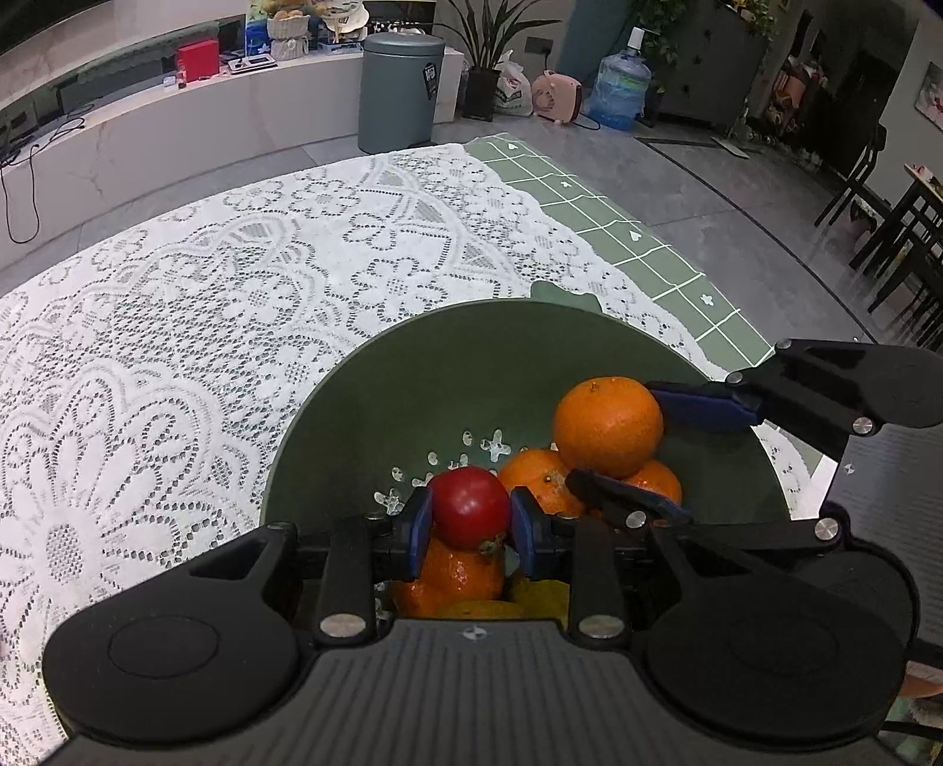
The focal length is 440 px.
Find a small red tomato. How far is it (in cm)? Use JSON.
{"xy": [470, 498], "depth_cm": 14.3}
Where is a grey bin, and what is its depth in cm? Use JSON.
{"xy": [401, 65], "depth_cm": 100.7}
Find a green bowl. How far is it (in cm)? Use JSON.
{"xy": [430, 389], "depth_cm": 19.3}
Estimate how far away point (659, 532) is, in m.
0.090
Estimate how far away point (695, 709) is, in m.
0.040
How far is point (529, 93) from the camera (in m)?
1.605
